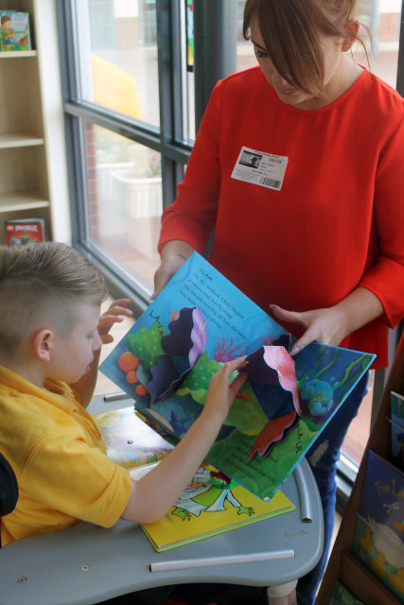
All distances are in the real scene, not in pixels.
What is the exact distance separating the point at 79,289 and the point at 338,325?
48cm

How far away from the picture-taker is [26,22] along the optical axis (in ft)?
12.5

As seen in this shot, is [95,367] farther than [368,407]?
No

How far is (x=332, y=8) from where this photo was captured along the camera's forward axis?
1145 millimetres

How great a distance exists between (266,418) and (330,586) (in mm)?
519

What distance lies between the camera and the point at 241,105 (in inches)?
55.5

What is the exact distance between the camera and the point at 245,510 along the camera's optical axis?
1.18 meters

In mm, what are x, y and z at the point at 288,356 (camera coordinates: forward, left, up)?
(1173, -148, -94)

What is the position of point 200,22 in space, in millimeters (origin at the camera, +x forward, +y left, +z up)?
(2277, 6, 939)

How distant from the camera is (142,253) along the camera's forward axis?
403cm

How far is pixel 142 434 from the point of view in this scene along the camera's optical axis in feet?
4.67

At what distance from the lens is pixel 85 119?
3.98 m

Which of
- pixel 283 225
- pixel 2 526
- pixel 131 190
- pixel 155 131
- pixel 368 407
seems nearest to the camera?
pixel 2 526

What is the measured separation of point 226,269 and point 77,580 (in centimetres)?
72

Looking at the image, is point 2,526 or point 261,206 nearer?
point 2,526

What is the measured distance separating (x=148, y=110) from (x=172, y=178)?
1.82 feet

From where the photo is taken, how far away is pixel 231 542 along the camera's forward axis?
110 centimetres

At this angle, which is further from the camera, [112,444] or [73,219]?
[73,219]

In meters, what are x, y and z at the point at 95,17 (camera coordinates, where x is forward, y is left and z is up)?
(3.96, 0.62, 1.66)

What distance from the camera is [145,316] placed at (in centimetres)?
132

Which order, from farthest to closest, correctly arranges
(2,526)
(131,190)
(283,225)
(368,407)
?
1. (131,190)
2. (368,407)
3. (283,225)
4. (2,526)

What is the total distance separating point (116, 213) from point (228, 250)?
2.85 metres

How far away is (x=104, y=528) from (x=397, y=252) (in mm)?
725
